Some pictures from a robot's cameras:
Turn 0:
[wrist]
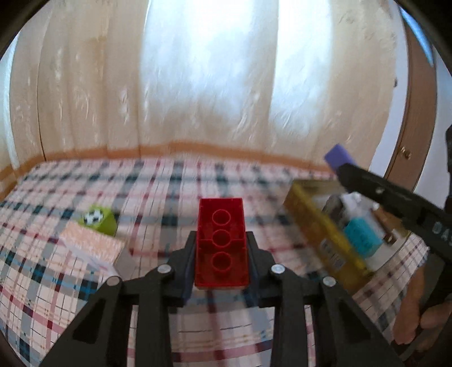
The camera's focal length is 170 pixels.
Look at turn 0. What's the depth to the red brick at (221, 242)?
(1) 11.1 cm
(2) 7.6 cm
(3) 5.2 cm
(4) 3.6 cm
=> 1
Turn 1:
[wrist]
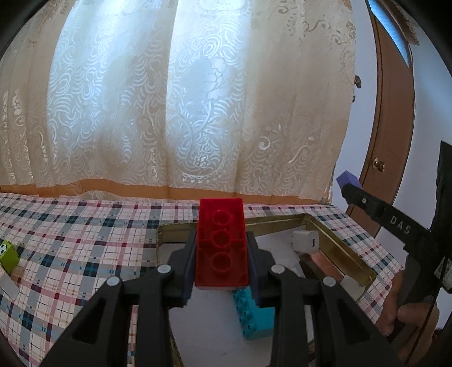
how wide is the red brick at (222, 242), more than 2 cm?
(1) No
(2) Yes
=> 2
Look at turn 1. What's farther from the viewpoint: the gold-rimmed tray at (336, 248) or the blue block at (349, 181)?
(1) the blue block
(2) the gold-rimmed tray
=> 2
